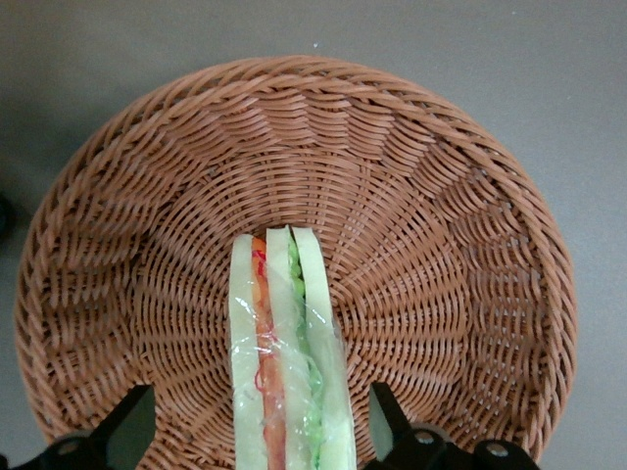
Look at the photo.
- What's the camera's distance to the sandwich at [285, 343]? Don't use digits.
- Nineteen centimetres
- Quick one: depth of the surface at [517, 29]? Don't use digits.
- Twenty-three centimetres
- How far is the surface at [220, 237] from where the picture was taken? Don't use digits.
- Twenty-three centimetres
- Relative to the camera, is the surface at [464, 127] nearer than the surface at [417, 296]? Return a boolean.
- True
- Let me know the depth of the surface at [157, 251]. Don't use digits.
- Twenty-three centimetres
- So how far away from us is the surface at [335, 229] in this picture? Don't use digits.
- Twenty-three centimetres
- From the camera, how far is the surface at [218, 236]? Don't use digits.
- Twenty-three centimetres
